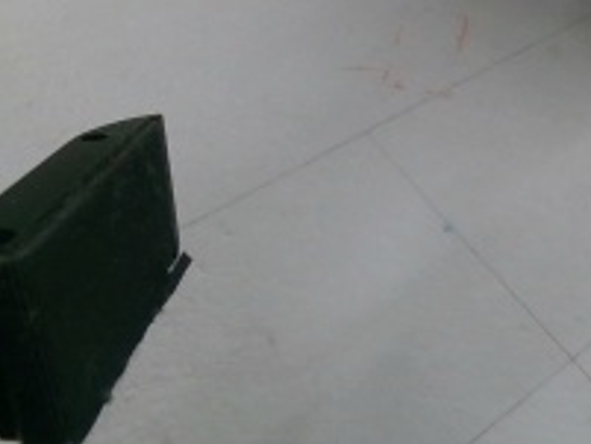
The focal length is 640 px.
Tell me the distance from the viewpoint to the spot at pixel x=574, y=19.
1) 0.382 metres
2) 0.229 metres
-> 2) 0.229 metres
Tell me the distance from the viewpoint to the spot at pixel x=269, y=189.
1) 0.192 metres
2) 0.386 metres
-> 1) 0.192 metres
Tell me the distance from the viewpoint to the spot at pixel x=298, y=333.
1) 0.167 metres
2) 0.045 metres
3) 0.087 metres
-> 1) 0.167 metres
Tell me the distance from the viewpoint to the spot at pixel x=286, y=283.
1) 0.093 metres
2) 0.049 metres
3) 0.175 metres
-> 3) 0.175 metres
